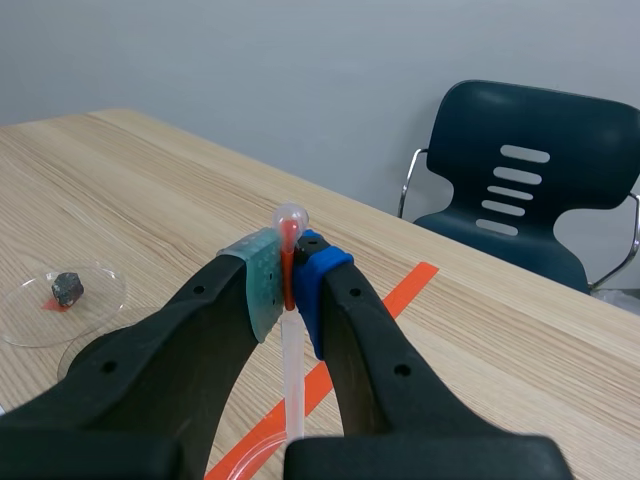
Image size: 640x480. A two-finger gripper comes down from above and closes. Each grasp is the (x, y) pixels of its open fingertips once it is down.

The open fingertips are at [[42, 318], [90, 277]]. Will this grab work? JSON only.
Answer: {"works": true}

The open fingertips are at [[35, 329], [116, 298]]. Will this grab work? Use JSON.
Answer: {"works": false, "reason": "misses"}

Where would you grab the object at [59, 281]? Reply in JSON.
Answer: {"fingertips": [[40, 306], [98, 287]]}

